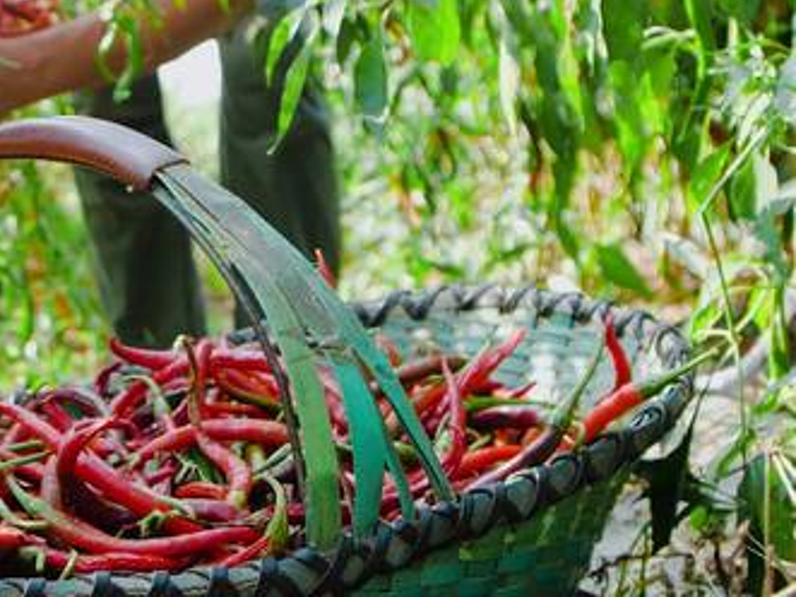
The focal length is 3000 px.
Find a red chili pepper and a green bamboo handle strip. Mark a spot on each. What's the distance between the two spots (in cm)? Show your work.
Red chili pepper: pixel (109, 542), depth ≈ 158.4 cm
Green bamboo handle strip: pixel (292, 362), depth ≈ 151.9 cm
Gap across the image ≈ 13.6 cm
Depth gap = 158.4 - 151.9 = 6.5 cm
Total distance = √(gap across the image² + depth gap²) = √(13.6² + 6.5²) = 15.1 cm
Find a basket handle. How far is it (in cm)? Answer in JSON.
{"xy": [212, 220], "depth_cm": 157.4}
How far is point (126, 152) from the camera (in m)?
1.617
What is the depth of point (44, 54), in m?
2.438
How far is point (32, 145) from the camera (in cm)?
169.0
